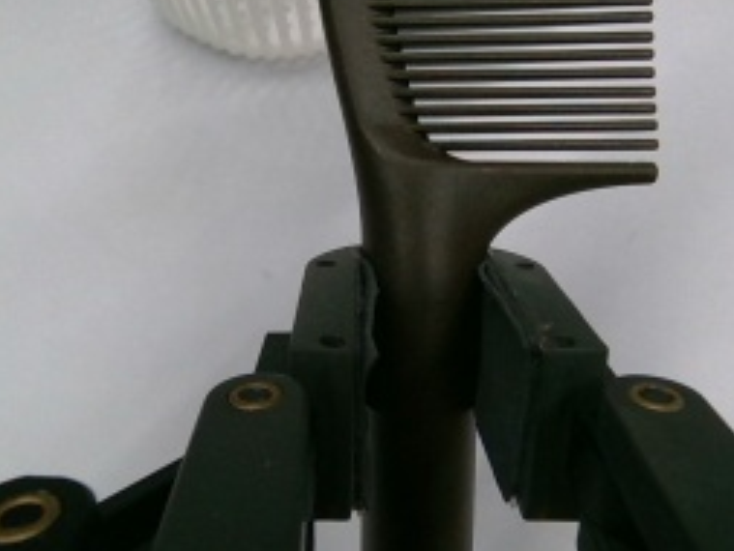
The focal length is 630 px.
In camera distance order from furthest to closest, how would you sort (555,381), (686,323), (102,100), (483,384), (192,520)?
(102,100), (686,323), (483,384), (555,381), (192,520)

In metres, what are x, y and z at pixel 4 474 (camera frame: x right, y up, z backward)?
(-0.094, -0.051, -0.161)

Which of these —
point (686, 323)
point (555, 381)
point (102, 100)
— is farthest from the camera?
point (102, 100)

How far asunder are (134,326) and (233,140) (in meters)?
0.070

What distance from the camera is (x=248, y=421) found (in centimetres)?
6.9

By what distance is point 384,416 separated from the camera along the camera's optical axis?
9.9cm

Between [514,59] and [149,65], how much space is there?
0.165 m

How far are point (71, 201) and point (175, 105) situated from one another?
0.048 meters

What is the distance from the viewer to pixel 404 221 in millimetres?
98

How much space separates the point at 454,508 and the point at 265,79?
0.551 feet

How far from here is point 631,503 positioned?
63mm

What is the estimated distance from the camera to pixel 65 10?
9.51 inches

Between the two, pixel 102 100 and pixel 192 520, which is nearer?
pixel 192 520

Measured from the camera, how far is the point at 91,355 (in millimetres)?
175

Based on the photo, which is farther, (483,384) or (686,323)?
(686,323)

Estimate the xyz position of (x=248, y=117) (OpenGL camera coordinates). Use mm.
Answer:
(-40, 53, -213)

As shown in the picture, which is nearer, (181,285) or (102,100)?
(181,285)

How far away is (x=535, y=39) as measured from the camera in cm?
10.3

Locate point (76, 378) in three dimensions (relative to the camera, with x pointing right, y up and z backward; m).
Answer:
(-0.080, -0.028, -0.172)

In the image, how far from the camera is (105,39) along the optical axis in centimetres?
23.3

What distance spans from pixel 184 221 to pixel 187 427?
0.212 ft

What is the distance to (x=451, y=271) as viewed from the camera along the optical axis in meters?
0.098
